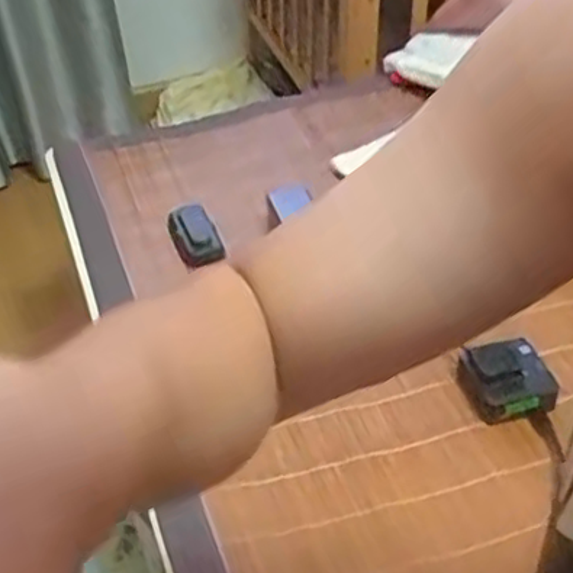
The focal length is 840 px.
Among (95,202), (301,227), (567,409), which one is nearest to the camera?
(301,227)

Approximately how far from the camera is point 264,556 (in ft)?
2.294

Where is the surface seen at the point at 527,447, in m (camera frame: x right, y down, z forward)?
(0.223, 0.150, 0.796)

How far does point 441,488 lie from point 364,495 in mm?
70

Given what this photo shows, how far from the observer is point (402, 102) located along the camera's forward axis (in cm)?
123.6

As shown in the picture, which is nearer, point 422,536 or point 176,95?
point 422,536

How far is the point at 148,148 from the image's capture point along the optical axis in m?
1.187

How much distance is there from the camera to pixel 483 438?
0.812 m

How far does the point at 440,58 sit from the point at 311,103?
20.2 cm

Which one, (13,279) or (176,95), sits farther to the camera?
(176,95)

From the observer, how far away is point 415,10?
54.40 inches

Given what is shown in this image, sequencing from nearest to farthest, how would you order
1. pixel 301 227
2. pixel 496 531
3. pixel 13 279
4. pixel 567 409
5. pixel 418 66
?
pixel 301 227, pixel 496 531, pixel 567 409, pixel 418 66, pixel 13 279

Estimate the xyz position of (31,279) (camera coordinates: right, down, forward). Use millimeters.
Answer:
(-522, -15, 1695)

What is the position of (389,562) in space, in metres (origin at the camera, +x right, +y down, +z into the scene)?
(0.086, 0.231, 0.702)

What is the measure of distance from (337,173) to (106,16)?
42.78 inches

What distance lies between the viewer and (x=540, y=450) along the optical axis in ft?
2.585

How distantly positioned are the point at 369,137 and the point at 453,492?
1.909 ft

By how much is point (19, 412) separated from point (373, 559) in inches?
21.70

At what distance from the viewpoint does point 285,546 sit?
2.328ft

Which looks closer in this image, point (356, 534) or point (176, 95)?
point (356, 534)

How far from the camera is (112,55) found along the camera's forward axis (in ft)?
6.761

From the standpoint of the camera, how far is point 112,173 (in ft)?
3.682

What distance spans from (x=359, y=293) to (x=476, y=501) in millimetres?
434
